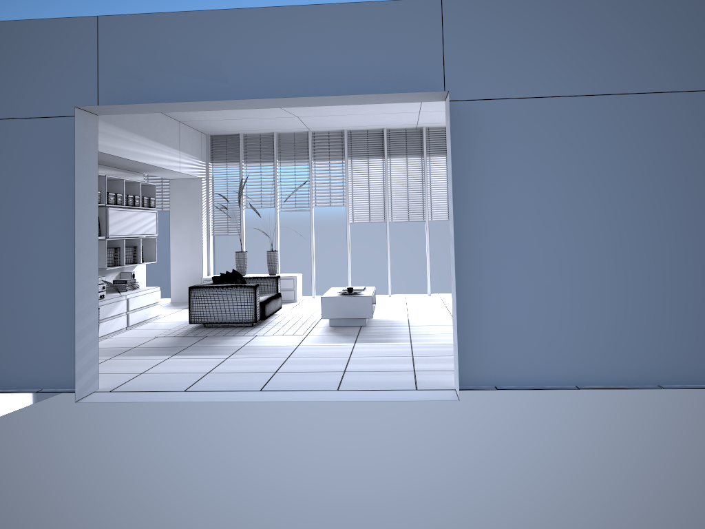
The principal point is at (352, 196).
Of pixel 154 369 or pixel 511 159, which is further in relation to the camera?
pixel 154 369

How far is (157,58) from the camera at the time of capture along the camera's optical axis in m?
4.98

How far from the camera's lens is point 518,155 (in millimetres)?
4725

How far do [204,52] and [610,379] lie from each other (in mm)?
4085

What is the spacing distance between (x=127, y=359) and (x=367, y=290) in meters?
3.39

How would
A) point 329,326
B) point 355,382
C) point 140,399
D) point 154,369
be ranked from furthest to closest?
point 329,326 > point 154,369 > point 355,382 > point 140,399

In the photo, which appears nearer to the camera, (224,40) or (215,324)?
(224,40)

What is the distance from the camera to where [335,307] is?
25.1ft

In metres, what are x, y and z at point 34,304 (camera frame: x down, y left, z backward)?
(0.87, 2.60, -4.96)

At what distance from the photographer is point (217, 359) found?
19.4 ft

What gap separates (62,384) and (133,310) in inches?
129

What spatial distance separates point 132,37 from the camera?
5009 millimetres

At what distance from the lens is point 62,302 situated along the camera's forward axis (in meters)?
4.94

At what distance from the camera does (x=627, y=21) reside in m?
4.72

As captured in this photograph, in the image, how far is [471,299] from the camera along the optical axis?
470 cm

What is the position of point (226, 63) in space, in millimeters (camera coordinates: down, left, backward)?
(-1084, 1028, -4939)

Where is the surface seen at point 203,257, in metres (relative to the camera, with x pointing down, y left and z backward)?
(1.08, 2.68, -10.92)

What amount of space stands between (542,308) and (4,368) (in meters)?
4.34

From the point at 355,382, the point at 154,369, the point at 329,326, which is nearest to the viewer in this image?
the point at 355,382

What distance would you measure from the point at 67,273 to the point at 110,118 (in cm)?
309

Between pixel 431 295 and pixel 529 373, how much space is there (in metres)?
6.28

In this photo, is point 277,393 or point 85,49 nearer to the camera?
point 277,393

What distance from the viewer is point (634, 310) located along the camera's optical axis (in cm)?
460
